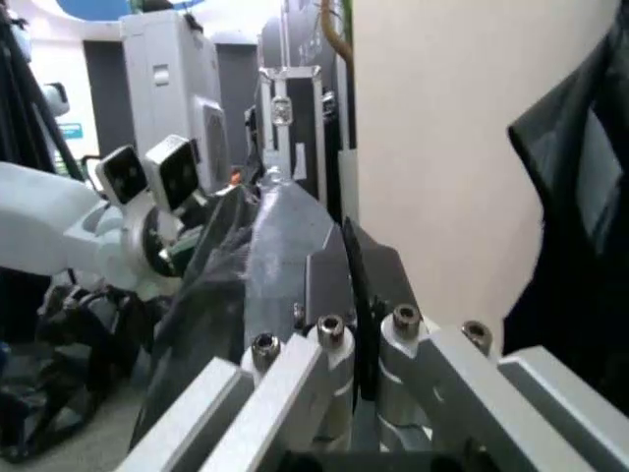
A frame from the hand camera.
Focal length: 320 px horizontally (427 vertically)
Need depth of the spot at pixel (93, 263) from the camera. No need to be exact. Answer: 40 cm
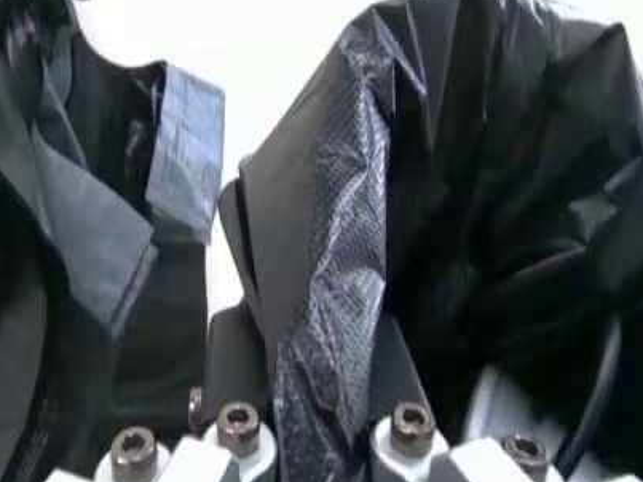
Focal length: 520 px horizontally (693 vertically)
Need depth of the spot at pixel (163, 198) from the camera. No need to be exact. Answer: 37 cm
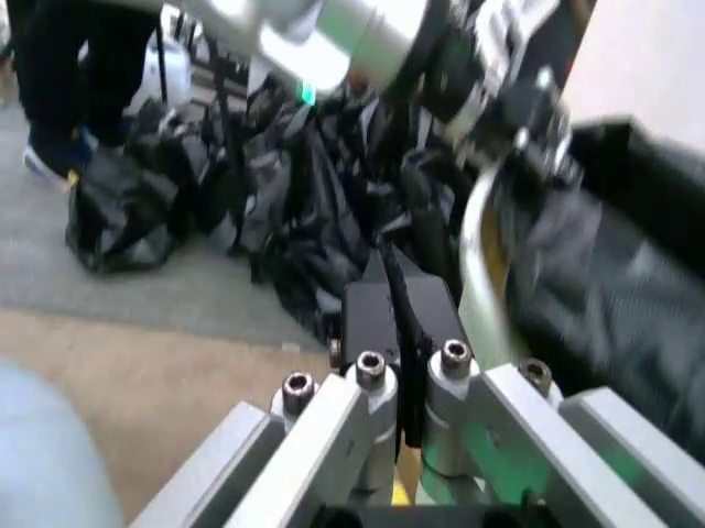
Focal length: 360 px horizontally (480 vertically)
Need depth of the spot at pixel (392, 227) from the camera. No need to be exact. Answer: 80 cm
